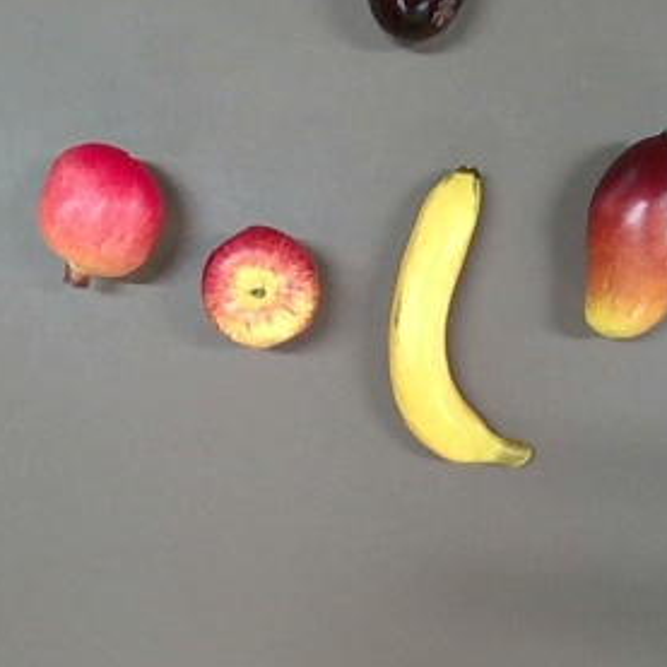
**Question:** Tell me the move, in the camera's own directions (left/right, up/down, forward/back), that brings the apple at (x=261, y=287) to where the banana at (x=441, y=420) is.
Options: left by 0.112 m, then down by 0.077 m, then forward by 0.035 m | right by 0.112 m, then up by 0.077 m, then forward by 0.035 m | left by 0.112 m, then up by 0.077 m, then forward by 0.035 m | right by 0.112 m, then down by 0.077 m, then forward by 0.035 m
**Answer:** right by 0.112 m, then down by 0.077 m, then forward by 0.035 m

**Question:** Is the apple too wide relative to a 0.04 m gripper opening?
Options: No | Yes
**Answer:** Yes

